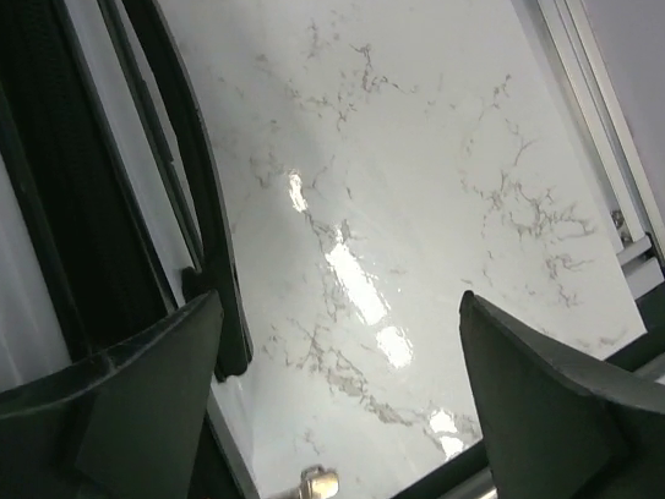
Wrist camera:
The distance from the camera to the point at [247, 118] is 0.253m.
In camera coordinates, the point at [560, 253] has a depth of 0.300m.
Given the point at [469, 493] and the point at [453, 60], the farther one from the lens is the point at [469, 493].
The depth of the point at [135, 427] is 0.090m.
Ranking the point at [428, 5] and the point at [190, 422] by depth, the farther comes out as the point at [428, 5].
